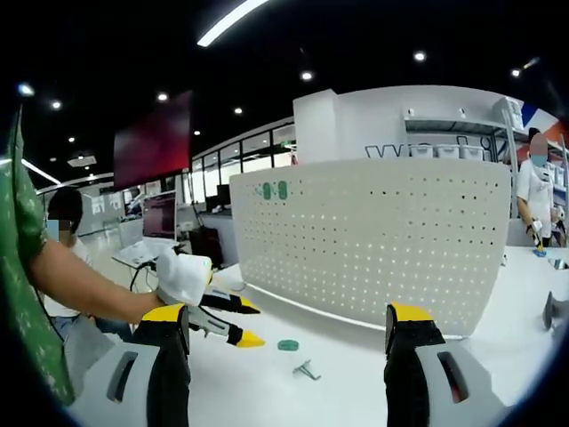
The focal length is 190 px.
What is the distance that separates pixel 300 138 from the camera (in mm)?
2787

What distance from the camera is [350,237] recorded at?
35.9cm

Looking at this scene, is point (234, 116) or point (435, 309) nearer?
point (435, 309)

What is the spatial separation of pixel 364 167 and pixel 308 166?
121 millimetres

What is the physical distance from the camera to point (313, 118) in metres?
2.566

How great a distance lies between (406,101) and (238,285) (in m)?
2.964

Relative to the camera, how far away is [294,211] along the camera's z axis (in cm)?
43.2

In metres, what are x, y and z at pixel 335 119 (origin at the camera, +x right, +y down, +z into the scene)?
(0.698, -1.464, 2.394)

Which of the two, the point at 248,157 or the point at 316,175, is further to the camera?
the point at 248,157

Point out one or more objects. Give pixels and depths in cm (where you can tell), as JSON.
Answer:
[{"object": "loose hook", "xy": [307, 369], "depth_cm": 26.3}, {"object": "pegboard", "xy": [381, 240], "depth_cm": 32.1}, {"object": "person", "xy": [538, 196]}]

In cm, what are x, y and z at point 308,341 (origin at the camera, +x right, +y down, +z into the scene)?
(4.5, 26.3, 34.7)

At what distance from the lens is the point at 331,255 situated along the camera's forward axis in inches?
15.52

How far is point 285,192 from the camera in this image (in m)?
0.437

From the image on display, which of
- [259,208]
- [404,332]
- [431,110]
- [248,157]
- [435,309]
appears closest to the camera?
[404,332]

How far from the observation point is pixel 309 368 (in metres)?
0.270

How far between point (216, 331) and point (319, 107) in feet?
9.780

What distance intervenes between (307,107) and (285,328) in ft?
9.887

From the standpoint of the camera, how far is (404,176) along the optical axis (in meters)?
0.272
